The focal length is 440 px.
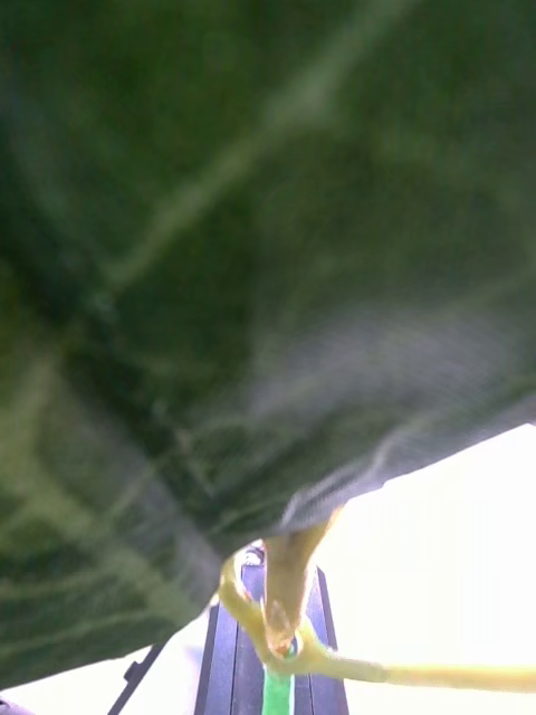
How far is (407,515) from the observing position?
1.650 feet

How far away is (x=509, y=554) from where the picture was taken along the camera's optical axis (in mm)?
448

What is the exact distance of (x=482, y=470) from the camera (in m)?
0.53

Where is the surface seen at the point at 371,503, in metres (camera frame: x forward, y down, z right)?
(0.526, 0.173, 0.131)

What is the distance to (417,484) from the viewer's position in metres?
0.53

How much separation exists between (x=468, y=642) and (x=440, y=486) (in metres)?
0.17

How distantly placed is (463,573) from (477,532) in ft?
0.17

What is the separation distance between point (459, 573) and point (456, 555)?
0.75 inches

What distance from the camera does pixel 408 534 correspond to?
48.4cm

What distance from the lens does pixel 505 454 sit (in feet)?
1.79

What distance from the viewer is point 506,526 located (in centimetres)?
47.2

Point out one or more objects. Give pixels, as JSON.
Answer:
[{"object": "blue flower", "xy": [222, 278]}]

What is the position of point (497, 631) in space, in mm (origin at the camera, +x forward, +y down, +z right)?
(395, 248, 214)

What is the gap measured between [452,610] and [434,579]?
0.105 feet

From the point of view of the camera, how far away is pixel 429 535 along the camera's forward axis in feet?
1.57
